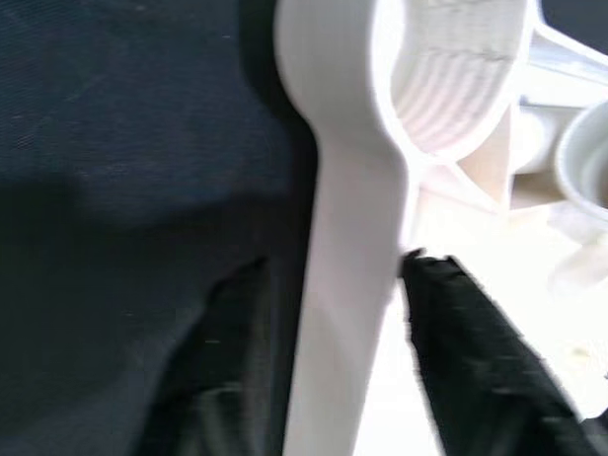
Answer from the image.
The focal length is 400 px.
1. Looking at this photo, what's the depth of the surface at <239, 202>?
Approximately 4.5 in
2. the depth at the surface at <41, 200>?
Approximately 3.4 in
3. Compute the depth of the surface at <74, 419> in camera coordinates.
Approximately 4.2 in
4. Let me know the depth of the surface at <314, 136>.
Approximately 4.6 in
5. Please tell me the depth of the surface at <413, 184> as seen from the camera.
Approximately 3.5 in
